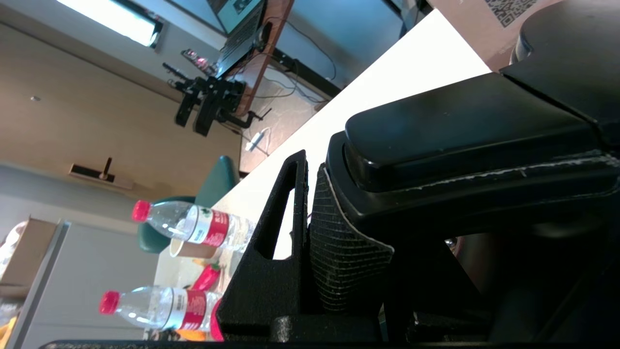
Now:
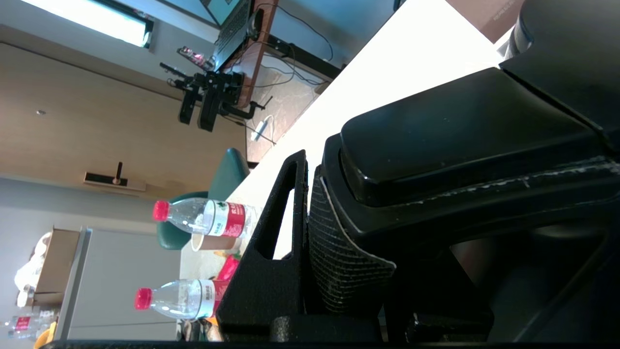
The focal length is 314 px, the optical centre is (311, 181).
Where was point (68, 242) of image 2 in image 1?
[42, 233]
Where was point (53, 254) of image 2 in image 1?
[24, 245]
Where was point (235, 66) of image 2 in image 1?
[238, 75]
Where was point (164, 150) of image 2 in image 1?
[156, 150]
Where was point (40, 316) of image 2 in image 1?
[1, 309]
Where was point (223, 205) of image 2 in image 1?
[207, 212]
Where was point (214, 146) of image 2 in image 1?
[207, 153]
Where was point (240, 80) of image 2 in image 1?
[241, 88]
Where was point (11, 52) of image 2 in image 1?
[14, 35]
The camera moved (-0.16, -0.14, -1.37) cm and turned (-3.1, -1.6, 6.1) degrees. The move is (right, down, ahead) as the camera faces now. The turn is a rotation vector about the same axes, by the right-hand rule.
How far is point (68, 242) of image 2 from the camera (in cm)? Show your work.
Match in image 1: (42, 233)
Lens distortion: small
With the camera's turn undone = (42, 233) rotated by (3.1, 1.6, -6.1) degrees = (65, 242)
Parallax in x = 65 - 68 = -3 px, too small to triangulate
Depth ~ 183.1 cm
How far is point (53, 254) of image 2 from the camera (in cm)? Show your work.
Match in image 1: (24, 245)
Lens distortion: small
With the camera's turn undone = (24, 245) rotated by (3.1, 1.6, -6.1) degrees = (50, 255)
Parallax in x = 50 - 53 = -3 px, too small to triangulate
Depth ~ 176.8 cm
